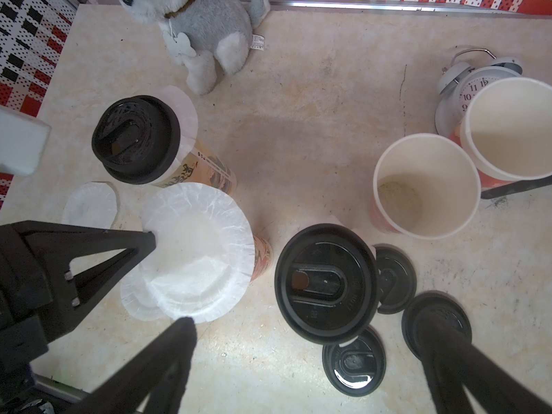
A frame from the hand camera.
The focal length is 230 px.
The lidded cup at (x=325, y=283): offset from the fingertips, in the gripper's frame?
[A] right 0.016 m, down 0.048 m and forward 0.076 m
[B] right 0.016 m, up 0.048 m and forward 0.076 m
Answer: [A]
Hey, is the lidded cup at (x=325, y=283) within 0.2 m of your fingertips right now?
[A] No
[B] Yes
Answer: [B]
